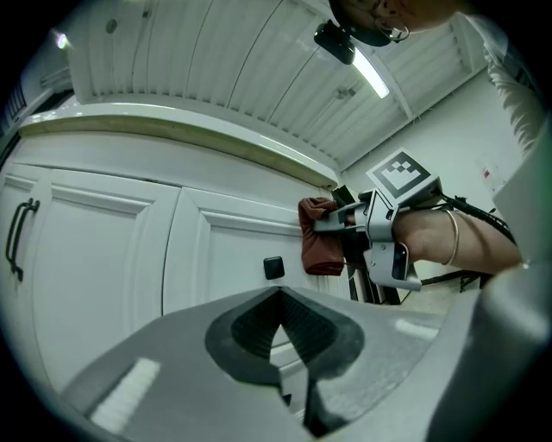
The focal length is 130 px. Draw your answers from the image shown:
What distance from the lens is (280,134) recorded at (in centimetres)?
205.5

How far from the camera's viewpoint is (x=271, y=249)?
20.5 centimetres

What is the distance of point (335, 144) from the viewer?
2.263m

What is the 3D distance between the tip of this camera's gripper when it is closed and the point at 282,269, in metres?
0.074

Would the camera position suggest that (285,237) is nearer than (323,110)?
Yes

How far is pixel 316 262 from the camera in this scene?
19.9 centimetres

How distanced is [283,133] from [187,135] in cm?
240.1

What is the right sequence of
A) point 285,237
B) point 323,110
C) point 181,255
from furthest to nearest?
point 323,110, point 285,237, point 181,255

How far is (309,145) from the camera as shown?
2.328m

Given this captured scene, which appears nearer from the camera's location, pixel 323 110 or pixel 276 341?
pixel 276 341

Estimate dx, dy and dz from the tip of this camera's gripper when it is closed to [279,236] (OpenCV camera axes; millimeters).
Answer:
(-1, -26, 111)

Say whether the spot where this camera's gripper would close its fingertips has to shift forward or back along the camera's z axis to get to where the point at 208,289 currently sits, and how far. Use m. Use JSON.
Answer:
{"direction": "forward", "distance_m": 0.029}

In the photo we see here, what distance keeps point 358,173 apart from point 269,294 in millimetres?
3014

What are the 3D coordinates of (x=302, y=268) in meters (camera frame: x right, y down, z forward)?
(0.047, 0.085, 0.220)

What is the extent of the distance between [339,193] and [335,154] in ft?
4.006

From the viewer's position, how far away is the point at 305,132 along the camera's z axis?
2086 mm

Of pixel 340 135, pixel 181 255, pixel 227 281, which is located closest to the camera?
pixel 181 255

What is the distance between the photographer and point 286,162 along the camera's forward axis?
10.21 inches

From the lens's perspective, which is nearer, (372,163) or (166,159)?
(166,159)

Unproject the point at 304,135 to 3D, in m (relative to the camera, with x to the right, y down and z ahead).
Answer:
(0.525, -1.594, 2.155)

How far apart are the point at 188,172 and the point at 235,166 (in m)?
0.082

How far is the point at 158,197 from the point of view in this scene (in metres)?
0.138

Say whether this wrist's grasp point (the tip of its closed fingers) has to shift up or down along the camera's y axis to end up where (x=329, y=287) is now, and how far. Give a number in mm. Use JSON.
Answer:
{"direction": "down", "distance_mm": 78}

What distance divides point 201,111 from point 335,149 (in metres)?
2.559

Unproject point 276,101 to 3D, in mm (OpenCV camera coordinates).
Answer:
(6, -1846, 1588)

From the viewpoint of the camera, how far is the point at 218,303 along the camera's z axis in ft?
0.245

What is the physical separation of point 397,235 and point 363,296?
1.755 meters
